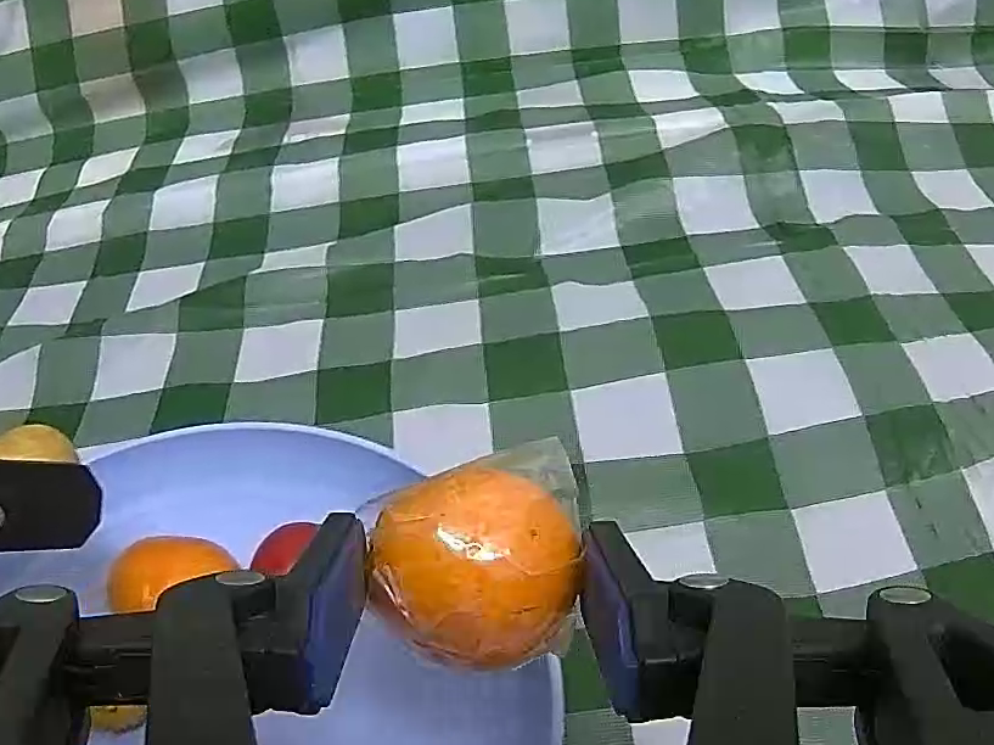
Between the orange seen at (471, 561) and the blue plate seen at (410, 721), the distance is 4.5 inches.
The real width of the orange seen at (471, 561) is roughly 1.3 inches.
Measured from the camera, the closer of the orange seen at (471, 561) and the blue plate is the orange.
